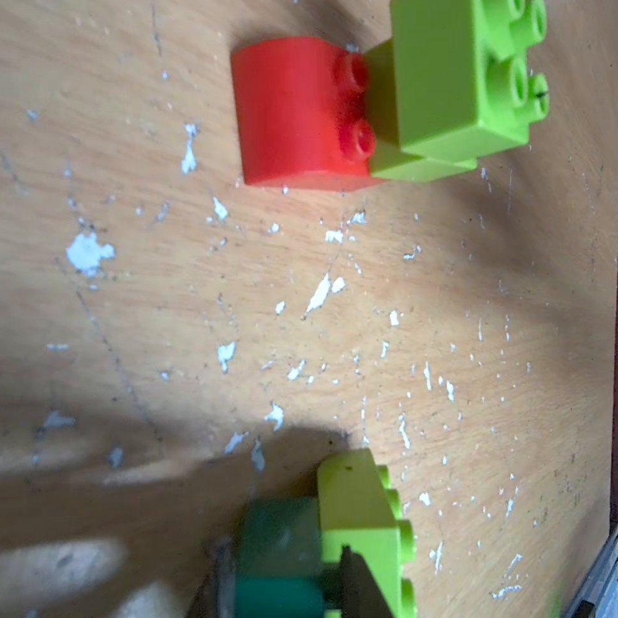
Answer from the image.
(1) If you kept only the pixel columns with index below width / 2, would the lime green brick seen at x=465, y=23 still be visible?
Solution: no
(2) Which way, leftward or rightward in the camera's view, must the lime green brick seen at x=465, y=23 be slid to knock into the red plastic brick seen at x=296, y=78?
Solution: leftward
